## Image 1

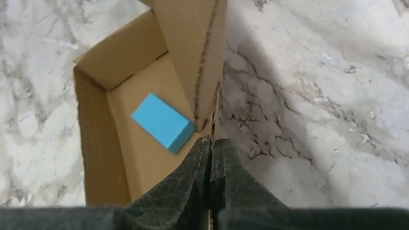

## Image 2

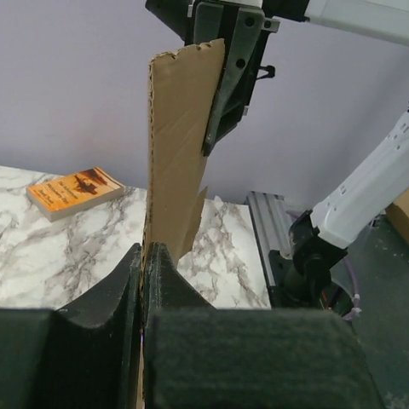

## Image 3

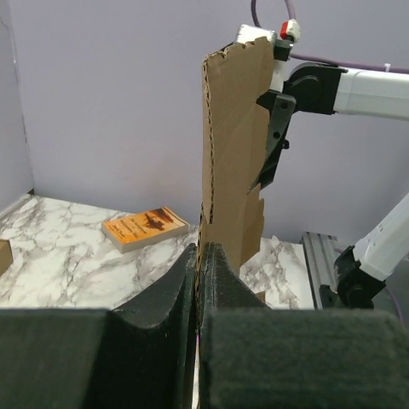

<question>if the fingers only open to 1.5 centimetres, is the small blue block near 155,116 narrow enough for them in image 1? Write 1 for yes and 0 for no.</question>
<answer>0</answer>
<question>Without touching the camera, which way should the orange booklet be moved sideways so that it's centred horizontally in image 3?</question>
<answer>right</answer>
